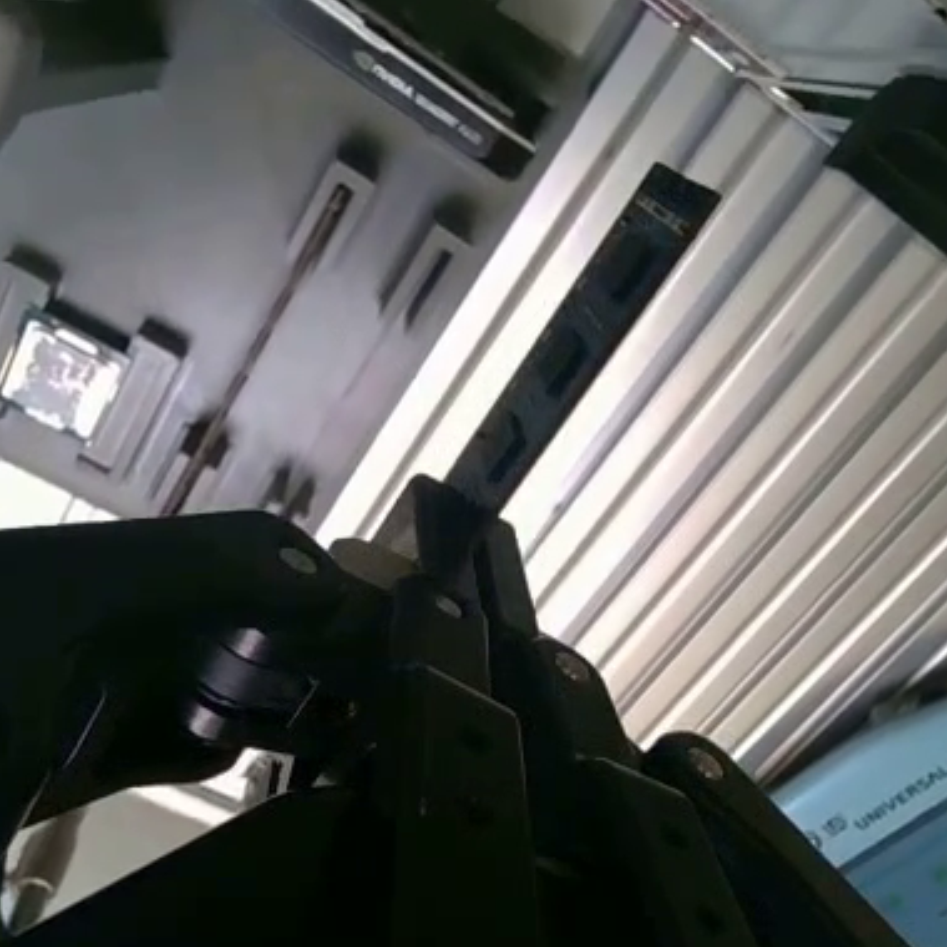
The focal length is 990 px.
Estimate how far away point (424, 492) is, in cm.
15.1
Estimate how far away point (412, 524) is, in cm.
14.4
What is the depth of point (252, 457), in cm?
36.1
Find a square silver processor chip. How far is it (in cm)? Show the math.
Location: (63, 377)
Opposite edges: (11, 352), (112, 402)
Size in the image = sqrt((112 - 11)^2 + (402 - 352)^2) = 113 px
Physical size: about 3.6 cm
Depth = focal length * physical size / size in the image = 990 * 3.6 / 113 = 31.5 cm
